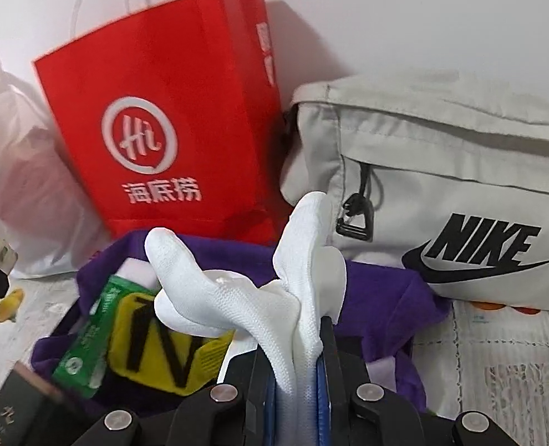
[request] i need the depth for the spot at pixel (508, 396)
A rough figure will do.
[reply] 0.20 meters
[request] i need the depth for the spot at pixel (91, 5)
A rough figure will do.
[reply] 0.33 meters
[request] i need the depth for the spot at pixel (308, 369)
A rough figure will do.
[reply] 0.10 meters
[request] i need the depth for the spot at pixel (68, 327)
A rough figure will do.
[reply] 0.30 meters
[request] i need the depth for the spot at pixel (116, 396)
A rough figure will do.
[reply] 0.24 meters
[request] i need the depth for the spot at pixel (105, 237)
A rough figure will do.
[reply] 0.43 meters
